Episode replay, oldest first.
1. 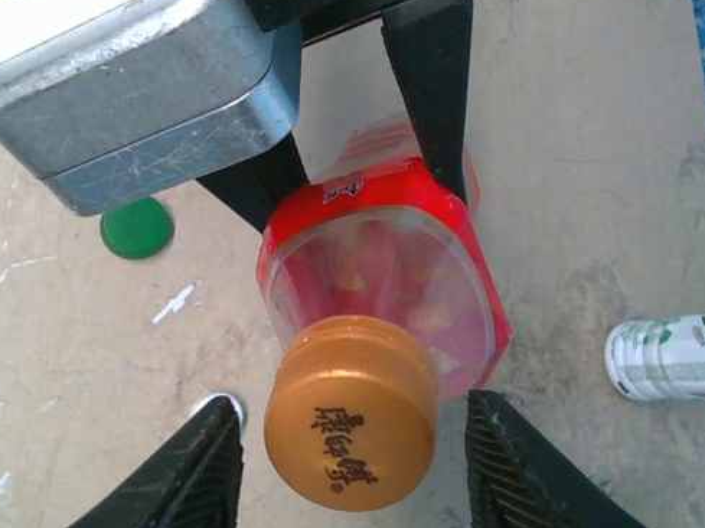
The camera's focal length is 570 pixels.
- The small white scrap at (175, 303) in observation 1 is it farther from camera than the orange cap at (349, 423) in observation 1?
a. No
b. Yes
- b
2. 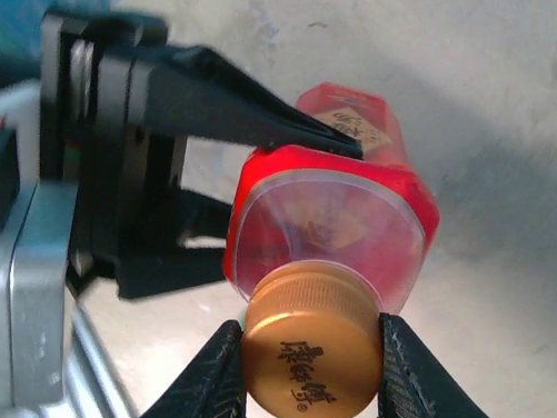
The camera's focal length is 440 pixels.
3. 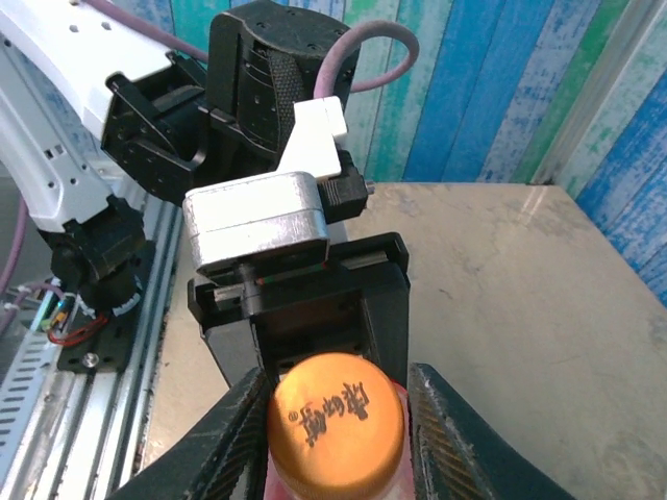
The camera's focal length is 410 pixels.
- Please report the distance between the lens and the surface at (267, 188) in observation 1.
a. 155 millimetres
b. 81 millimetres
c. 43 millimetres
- a
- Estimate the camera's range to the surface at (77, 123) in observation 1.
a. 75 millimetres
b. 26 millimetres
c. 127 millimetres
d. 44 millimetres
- a
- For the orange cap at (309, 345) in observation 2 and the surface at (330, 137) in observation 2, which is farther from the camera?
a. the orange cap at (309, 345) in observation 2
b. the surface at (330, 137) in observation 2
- b
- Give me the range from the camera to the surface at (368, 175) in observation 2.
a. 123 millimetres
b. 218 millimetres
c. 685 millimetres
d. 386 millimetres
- a
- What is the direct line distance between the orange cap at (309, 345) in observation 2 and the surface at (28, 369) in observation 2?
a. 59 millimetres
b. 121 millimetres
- a
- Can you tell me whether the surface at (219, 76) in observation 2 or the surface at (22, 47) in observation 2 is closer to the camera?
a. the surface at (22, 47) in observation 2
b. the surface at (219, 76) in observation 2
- b
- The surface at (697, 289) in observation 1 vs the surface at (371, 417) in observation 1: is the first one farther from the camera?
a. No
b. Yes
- b
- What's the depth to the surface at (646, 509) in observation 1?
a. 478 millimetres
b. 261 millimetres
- a
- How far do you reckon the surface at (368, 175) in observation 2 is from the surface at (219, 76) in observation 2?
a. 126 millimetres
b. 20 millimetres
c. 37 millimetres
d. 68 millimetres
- d
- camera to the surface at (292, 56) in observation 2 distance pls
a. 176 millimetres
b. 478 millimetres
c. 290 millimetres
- b
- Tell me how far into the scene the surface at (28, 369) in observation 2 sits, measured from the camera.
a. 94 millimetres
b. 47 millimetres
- a
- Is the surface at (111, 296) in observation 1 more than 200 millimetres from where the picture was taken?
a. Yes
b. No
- a
